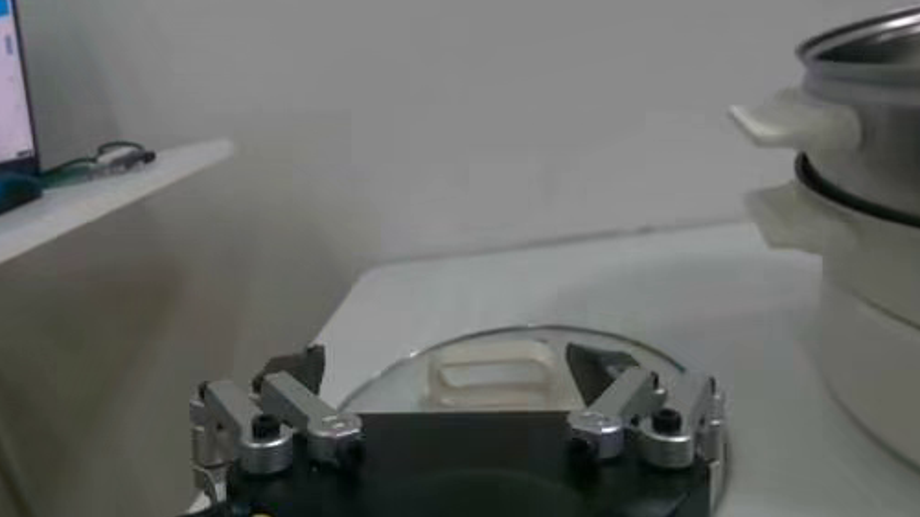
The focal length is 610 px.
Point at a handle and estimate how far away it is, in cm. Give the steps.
Pixel: (797, 122)
Endpoints: (733, 120), (858, 120)
Apparent size = 858 - 733 = 125 px
Actual size ≈ 6.4 cm
Distance from the camera = focal length × actual size / apparent size = 610 × 6.4 / 125 = 31.2 cm
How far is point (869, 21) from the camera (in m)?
0.401
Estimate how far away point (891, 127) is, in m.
0.271
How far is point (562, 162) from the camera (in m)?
0.703
